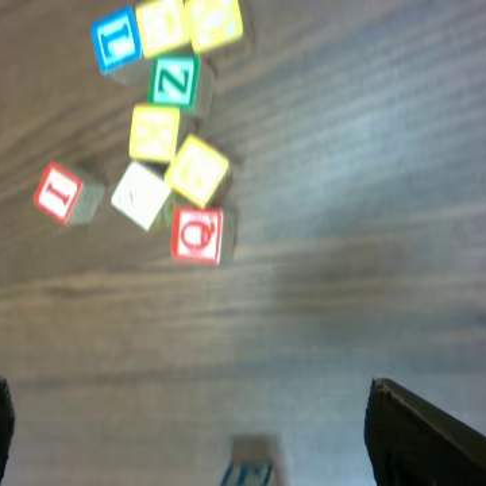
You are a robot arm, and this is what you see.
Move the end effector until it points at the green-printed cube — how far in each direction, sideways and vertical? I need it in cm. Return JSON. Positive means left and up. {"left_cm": 0.3, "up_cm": 5.4}
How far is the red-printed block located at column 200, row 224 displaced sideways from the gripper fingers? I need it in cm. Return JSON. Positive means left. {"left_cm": -0.7}
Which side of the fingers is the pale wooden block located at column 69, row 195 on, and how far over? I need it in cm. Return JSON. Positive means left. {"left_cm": 7.6}
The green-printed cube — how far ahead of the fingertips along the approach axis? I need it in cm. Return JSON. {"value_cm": 19.5}
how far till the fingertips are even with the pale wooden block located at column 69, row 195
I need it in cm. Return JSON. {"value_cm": 19.5}
